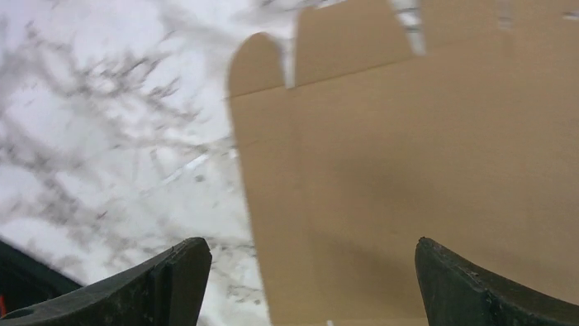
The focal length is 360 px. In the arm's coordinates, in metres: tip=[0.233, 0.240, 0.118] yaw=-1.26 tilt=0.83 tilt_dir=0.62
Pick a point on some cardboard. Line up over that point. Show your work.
Cardboard: pixel (487, 145)
Going straight down, the gripper lands at: (365, 213)
Gap right in the image ≈ 0.076 m
Gap up in the image ≈ 0.045 m
Image right, in the arm's axes = (cos(yaw), sin(yaw)) = (cos(-1.26), sin(-1.26)) = (0.306, -0.952)
Image up, in the arm's axes = (-sin(yaw), cos(yaw)) = (0.952, 0.306)
Move = gap right × image right + gap up × image up = 0.076 × (0.306, -0.952) + 0.045 × (0.952, 0.306) = (0.066, -0.059) m
Target = tip + move = (0.233, 0.240) + (0.066, -0.059) = (0.299, 0.181) m
Distance to move = √(0.066² + (-0.059)²) = 0.089 m
Already lined up (within 0.02 m)? 0.089 ≥ 0.02, so no
